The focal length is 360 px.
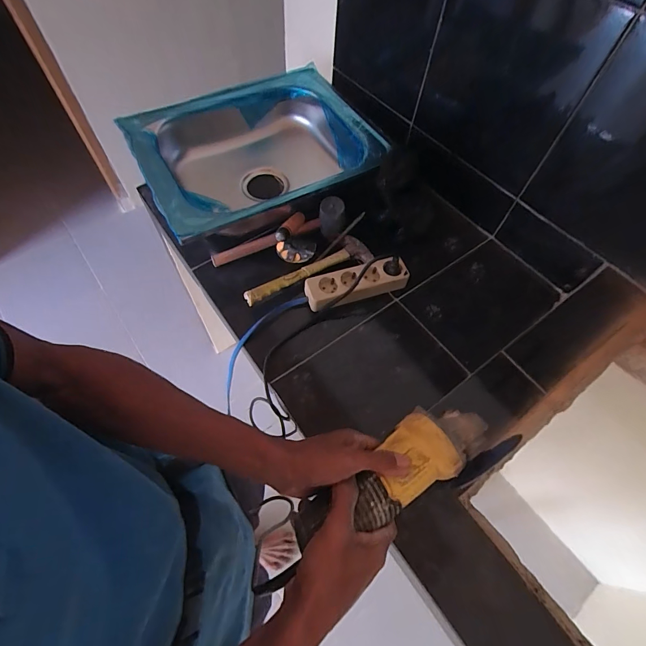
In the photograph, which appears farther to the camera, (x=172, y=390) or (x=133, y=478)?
(x=172, y=390)

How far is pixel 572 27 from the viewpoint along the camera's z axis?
2.500 feet

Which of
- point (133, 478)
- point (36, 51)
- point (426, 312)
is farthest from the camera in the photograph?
point (36, 51)

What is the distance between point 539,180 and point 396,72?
0.615 meters

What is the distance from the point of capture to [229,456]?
0.360 m

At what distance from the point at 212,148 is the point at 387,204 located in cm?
48.8

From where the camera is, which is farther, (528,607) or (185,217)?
(185,217)

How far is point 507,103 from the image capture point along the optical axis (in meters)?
0.874

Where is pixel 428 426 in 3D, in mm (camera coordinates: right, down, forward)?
(117, 115, 411)

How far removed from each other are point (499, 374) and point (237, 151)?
81.7 centimetres

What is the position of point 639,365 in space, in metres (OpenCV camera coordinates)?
(0.521, 0.069, 0.622)

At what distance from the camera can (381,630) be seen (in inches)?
44.91

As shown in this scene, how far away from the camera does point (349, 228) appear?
2.580 ft

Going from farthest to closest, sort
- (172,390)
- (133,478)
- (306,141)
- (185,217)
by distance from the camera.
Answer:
(306,141)
(185,217)
(172,390)
(133,478)

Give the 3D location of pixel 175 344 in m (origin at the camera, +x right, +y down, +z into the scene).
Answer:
(-0.706, 0.100, 1.704)

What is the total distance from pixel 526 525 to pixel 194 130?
1649mm

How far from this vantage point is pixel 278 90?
0.915 metres

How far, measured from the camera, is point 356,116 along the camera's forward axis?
0.835 meters

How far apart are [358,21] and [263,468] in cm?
105.2

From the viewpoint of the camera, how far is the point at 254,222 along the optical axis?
718 mm

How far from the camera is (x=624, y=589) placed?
1.175 metres

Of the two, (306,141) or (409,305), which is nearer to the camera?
(409,305)

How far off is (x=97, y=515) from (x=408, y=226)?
706 mm
